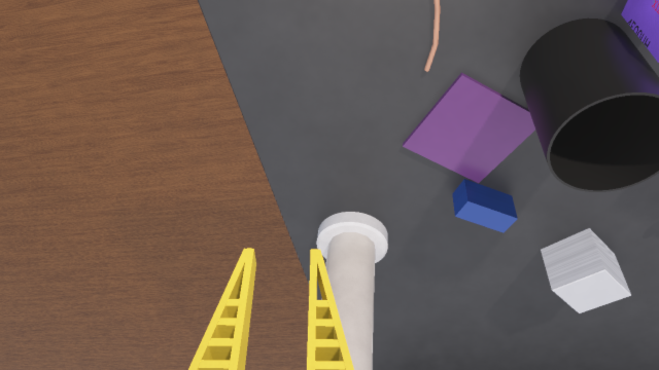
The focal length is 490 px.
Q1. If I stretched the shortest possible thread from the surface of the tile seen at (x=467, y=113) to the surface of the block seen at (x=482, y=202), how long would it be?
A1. 0.4cm

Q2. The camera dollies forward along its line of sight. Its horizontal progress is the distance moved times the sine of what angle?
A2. 44 degrees

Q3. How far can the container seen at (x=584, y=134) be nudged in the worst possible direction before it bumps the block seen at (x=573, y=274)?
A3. 17.9cm

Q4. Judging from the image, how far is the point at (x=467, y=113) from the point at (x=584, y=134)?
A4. 10.5cm

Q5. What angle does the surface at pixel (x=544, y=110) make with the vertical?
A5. 0 degrees

